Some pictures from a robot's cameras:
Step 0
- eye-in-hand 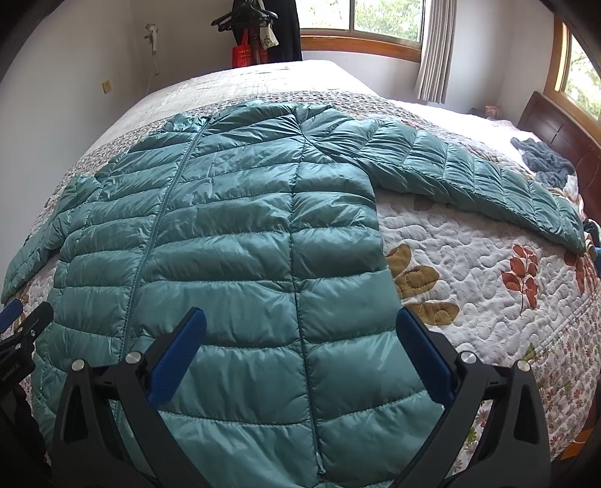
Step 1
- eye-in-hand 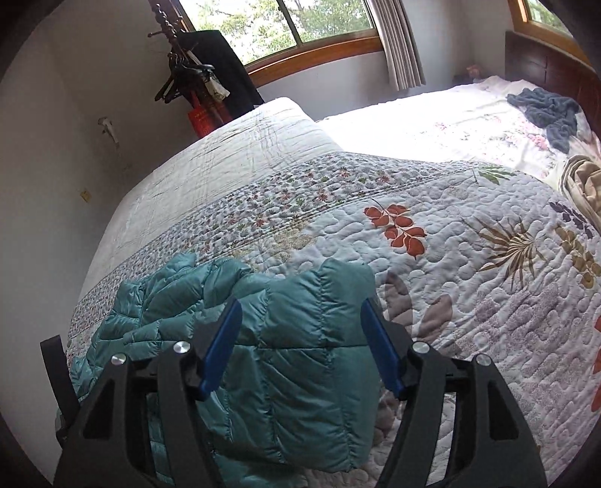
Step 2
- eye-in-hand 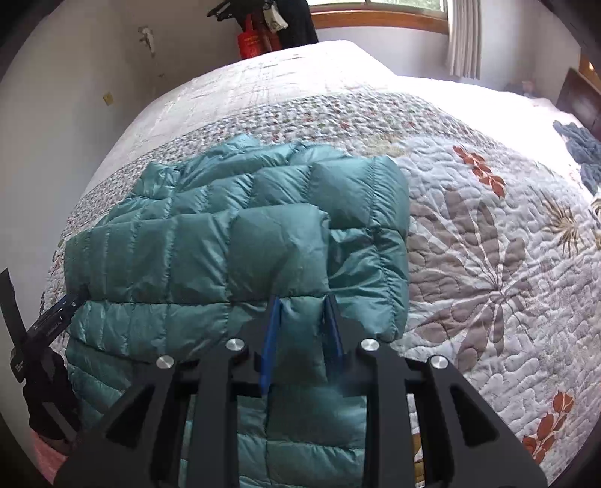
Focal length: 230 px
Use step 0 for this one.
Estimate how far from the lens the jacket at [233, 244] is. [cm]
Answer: 18.0 cm
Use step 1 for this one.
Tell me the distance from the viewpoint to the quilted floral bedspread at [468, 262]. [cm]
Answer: 20.8 cm
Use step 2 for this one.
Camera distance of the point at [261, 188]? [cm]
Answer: 20.4 cm
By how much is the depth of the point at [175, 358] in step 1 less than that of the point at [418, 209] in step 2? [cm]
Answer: 15.3 cm
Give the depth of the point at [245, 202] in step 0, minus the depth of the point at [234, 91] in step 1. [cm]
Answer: -89.4 cm
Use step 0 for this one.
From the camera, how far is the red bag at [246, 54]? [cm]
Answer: 113.0 cm
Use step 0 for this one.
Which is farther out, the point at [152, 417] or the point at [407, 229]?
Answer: The point at [407, 229]
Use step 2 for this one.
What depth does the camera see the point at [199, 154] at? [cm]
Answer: 34.6 cm
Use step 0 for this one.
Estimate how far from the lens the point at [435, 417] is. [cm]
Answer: 9.6 cm
